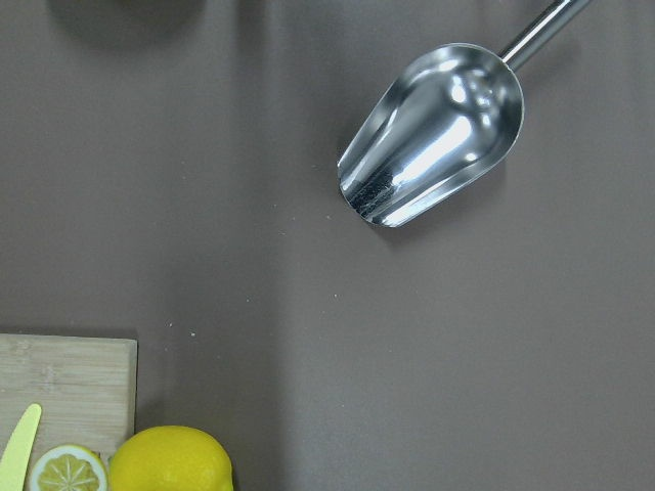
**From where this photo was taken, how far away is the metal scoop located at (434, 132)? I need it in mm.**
358 mm

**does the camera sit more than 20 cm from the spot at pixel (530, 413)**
yes

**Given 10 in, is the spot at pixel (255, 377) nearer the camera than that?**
no

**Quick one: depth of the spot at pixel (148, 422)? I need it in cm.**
37.9 cm

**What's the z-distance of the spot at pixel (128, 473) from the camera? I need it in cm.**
32.5 cm

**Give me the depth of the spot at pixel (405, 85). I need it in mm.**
353 mm

